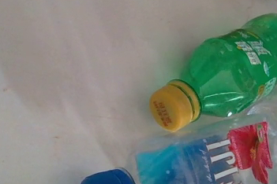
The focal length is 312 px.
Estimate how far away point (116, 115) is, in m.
0.218
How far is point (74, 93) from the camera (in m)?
0.205
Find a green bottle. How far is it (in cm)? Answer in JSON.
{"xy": [242, 66], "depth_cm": 21.7}
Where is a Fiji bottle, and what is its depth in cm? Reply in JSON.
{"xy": [203, 176], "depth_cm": 17.5}
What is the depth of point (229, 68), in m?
0.215
